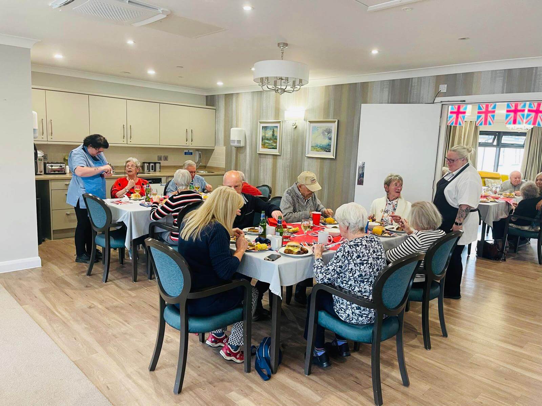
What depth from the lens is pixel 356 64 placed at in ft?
17.2

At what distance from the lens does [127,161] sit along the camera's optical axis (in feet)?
17.4

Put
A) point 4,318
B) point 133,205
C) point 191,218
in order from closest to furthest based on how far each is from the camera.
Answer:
point 191,218 < point 4,318 < point 133,205

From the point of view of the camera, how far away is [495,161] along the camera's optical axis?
1059cm

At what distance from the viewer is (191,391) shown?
2430 millimetres

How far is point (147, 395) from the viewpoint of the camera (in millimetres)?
2365

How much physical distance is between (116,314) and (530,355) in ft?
10.9

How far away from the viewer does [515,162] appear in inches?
407

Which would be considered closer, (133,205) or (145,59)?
(133,205)

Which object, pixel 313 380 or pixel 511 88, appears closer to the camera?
pixel 313 380

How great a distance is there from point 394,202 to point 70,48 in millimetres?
4312

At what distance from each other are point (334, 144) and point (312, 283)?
9.94 ft

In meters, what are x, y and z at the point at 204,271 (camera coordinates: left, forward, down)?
(0.40, 2.37, 0.41)

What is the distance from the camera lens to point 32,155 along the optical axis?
4.56m

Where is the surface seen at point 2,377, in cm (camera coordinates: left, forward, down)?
(169, 250, 110)

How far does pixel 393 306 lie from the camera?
2391 millimetres

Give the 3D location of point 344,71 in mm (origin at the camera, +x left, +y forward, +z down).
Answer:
(-1066, 5766, -1900)

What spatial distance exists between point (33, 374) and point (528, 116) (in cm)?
1031

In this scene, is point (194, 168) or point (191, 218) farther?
point (194, 168)

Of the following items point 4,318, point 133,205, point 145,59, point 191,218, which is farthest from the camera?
point 145,59

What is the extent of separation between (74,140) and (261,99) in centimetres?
332

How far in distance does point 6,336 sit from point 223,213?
2.05 metres

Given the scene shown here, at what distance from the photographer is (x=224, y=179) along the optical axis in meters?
3.65
